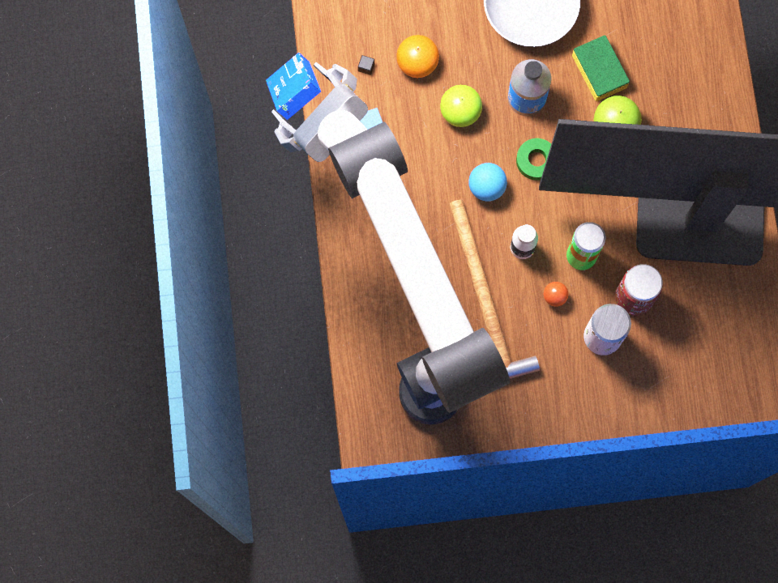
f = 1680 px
Q1. depth from camera for the jar at [639, 289]
A1. 9.2 feet from the camera.

Q2. Between the hammer at [485, 294] and the spot at [647, 128], which is at greater depth?
A2. The hammer at [485, 294], it's more distant.

Q3. For this image, determine the depth of the sponge at [600, 68].
A3. Around 9.7 feet.

Q4. How far off is the ball at [556, 294] from the hammer at [485, 294]?
A4. Around 0.4 feet.

